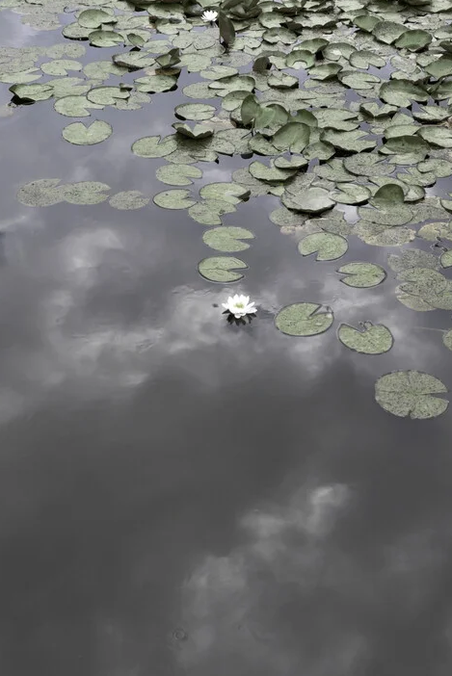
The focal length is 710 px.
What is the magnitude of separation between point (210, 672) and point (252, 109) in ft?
9.42

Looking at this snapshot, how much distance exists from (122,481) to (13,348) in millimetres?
744

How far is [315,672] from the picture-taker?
63.7 inches

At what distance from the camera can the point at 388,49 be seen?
4.67 metres

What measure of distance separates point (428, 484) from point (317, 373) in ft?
1.83

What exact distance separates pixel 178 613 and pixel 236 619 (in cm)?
15

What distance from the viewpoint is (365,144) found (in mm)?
3542

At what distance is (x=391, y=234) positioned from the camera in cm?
301

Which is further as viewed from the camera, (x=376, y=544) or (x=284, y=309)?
(x=284, y=309)

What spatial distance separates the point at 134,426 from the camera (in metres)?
2.25

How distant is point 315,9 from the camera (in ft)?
17.1

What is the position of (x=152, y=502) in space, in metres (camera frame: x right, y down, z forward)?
(-0.21, 0.47, 2.00)

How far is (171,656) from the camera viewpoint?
165cm

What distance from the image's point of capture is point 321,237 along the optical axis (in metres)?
3.00

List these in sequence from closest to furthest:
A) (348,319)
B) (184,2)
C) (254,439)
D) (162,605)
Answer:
(162,605) → (254,439) → (348,319) → (184,2)

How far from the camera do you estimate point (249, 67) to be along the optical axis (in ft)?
14.5

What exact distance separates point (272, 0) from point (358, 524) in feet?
14.6

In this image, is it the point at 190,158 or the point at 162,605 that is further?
the point at 190,158

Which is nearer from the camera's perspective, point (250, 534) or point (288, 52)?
point (250, 534)

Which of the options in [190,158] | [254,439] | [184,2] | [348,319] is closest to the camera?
[254,439]

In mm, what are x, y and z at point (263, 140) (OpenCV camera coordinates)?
(187, -975, 3592)

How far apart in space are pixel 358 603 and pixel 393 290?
1331 mm

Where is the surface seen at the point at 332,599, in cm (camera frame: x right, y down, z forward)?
(27, 67, 177)
